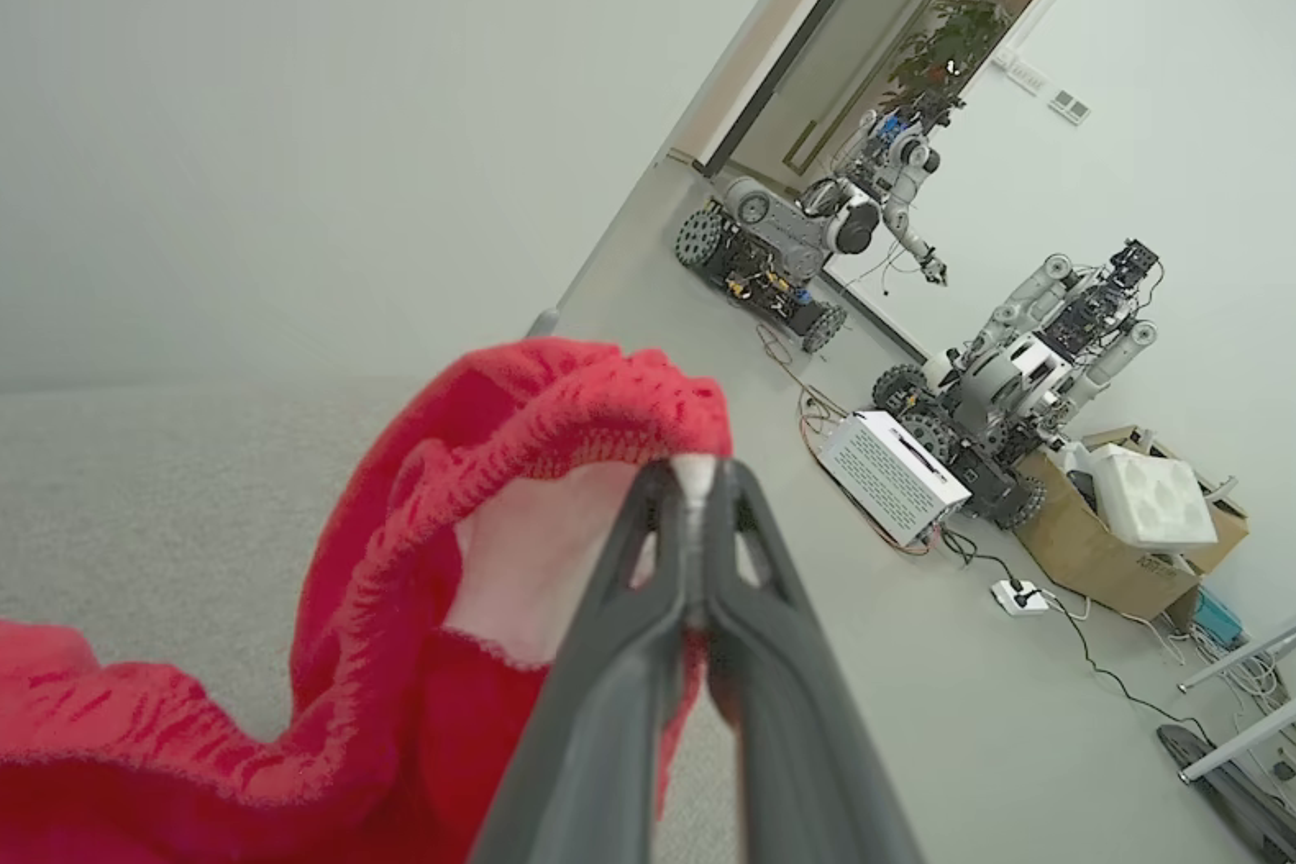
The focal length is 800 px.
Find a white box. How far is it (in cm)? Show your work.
Location: (898, 481)
Edges: (840, 424), (936, 520)
Apparent size = sqrt((936 - 840)^2 + (520 - 424)^2) = 136 px
Physical size: about 34.0 cm
Distance = focal length * physical size / apparent size = 800 * 34.0 / 136 = 200.0 cm
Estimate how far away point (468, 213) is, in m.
0.914
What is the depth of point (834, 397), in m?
2.766
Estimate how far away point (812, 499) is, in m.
2.110
